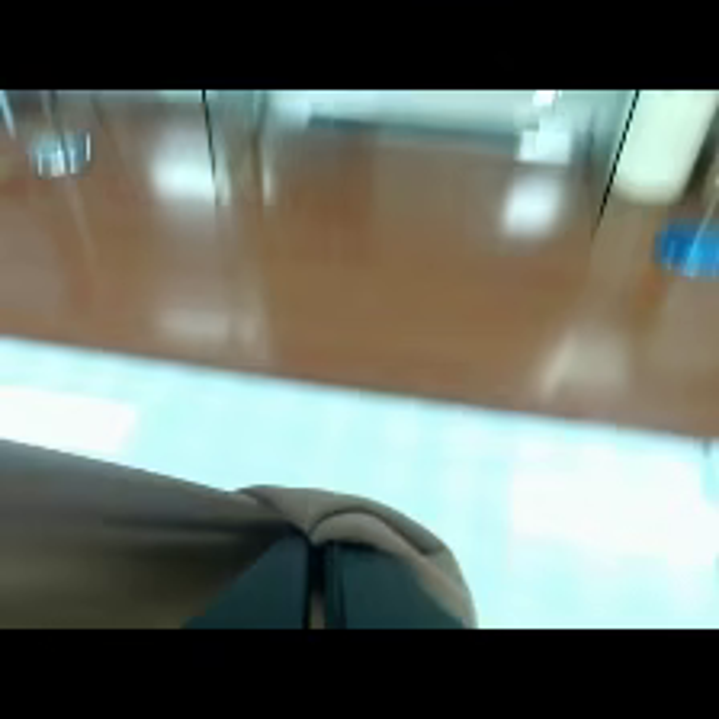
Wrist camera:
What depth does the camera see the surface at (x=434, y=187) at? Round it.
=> 1.2 metres
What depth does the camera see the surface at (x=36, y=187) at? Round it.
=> 1.3 metres
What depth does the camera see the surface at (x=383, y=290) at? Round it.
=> 1.1 metres
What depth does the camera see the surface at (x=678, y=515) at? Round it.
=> 0.8 metres
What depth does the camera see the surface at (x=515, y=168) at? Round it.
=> 1.3 metres
